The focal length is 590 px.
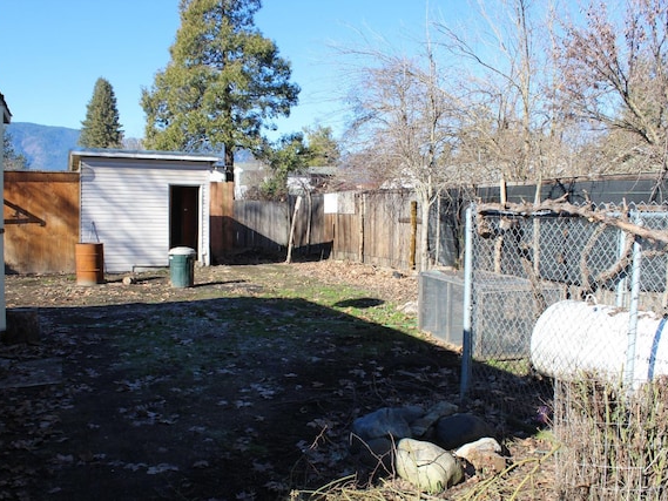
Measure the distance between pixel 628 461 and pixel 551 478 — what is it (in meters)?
0.82

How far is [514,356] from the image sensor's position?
7.06 metres

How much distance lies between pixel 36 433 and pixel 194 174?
12.4 metres

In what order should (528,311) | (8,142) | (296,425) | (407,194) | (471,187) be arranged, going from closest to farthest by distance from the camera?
1. (296,425)
2. (528,311)
3. (471,187)
4. (407,194)
5. (8,142)

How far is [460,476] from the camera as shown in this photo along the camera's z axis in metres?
3.97

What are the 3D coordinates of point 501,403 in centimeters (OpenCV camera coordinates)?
(160, 146, 567)

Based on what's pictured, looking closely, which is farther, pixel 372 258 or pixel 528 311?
pixel 372 258

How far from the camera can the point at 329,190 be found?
28718 mm

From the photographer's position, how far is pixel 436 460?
3.92 metres

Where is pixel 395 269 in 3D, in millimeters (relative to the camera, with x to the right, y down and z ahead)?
(1580, 486, 15346)

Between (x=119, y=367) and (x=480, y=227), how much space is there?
170 inches

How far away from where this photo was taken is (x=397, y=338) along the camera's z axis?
27.4 feet

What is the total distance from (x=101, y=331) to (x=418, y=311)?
15.4 feet

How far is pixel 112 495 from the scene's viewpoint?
12.6 feet

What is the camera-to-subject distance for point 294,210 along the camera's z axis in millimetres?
20247

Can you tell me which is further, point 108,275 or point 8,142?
point 8,142

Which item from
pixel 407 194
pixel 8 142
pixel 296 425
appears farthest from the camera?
pixel 8 142

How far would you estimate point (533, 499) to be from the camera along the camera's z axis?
11.2 feet

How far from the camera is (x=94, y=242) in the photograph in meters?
15.5

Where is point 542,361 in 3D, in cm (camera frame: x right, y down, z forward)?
(191, 102, 544)

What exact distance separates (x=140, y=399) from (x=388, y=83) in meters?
8.64

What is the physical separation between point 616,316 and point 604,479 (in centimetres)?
192

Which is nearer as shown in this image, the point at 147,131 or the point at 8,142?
the point at 147,131
